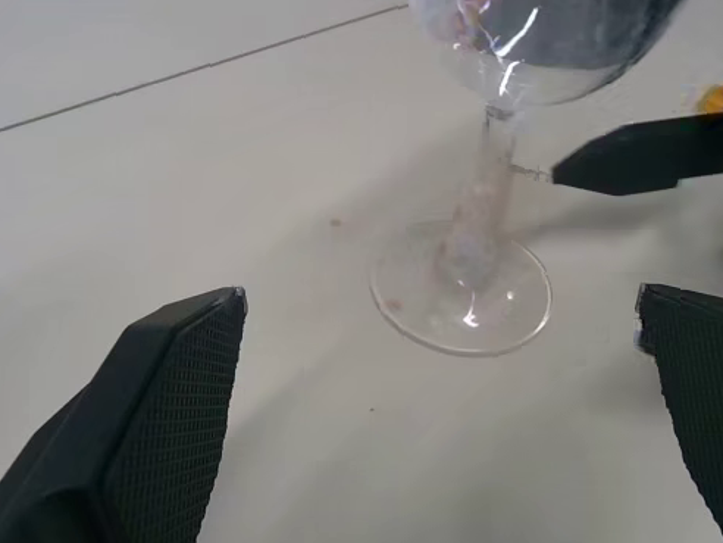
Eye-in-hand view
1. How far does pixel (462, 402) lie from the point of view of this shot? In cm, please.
18.0 cm
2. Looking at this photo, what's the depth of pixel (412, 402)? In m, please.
0.180 m
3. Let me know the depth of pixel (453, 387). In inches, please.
7.3 in
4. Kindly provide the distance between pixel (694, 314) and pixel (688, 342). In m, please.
0.005 m
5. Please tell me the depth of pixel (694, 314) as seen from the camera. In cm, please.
8.5 cm
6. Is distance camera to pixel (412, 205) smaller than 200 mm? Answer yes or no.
No
